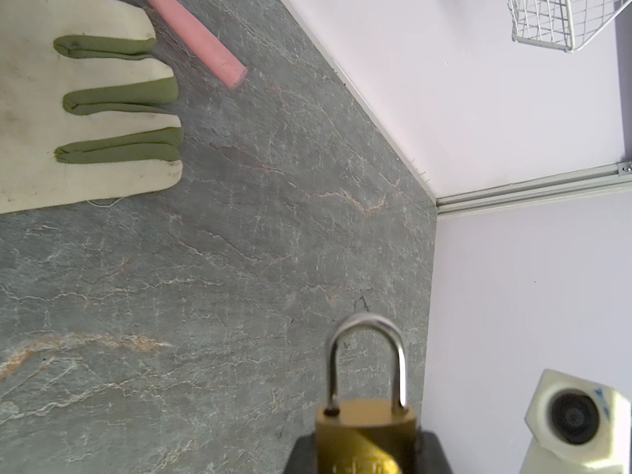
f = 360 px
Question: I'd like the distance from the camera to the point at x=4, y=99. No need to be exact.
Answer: Maybe 0.26 m.

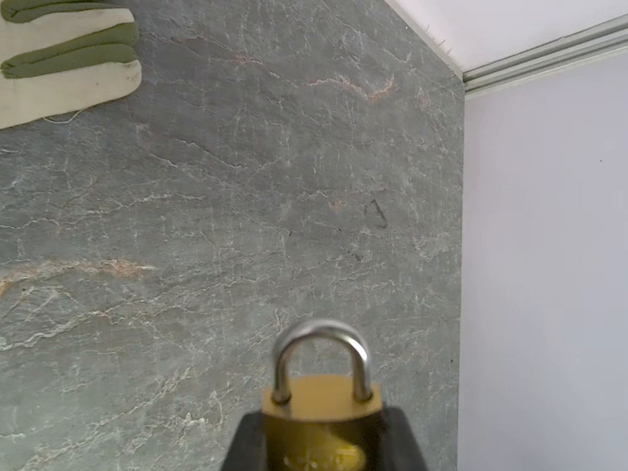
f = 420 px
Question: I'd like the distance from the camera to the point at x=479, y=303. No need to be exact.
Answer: Maybe 0.68 m.

